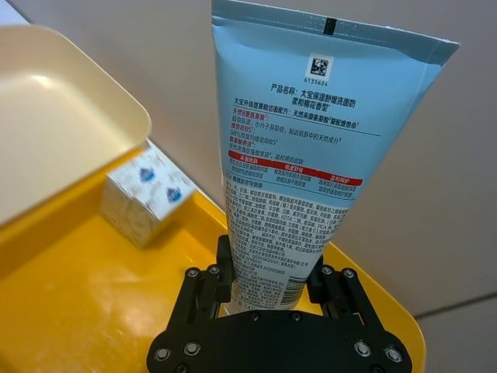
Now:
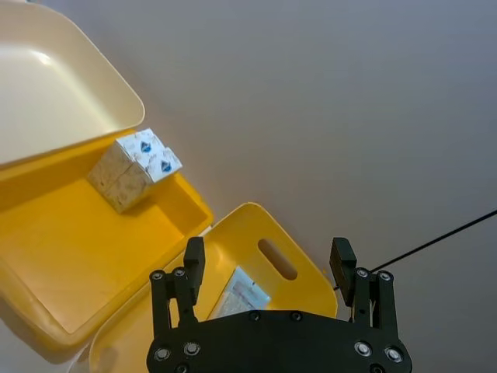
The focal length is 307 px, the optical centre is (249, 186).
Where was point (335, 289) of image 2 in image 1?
[416, 318]
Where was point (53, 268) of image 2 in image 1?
[70, 330]
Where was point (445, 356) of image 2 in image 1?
out of view
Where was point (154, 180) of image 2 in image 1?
[160, 217]
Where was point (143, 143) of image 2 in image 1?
[143, 170]
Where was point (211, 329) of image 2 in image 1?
on the gripper
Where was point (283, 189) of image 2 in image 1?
hidden
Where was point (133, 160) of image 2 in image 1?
[131, 196]
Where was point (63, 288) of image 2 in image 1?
[83, 352]
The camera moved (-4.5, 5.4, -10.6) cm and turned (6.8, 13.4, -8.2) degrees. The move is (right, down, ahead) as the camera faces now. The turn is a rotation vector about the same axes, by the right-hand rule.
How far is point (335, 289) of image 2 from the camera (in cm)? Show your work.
Same point in image 1: (416, 318)
Lens distortion: small
Without the rotation = (416, 318) rotated by (-6.8, -13.4, 8.2) degrees = (318, 367)
Shift in y = 367 - 289 = 78 px
Pixels from centre = 367 - 186 = 181 px
Depth = (focal length × move down - pixels from centre × move ahead) / shift = (307 × 5.4 - 181 × (-10.6)) / 78 = (1657.8 - (-1918.6)) / 78 = 3576.4 / 78 = 45.9 cm
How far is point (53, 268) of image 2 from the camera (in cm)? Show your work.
Same point in image 1: (70, 330)
Lens distortion: small
Without the rotation = (70, 330) rotated by (-6.8, -13.4, 8.2) degrees = (-92, 373)
Shift in x = -92 - 53 = -145 px
Pixels from centre = -92 - 249 = -341 px
Depth = (focal length × move right - pixels from centre × move ahead) / shift = (307 × (-4.5) - (-341) × (-10.6)) / (-145) = (-1381.5 - 3614.6) / (-145) = -4996.1 / (-145) = 34.5 cm
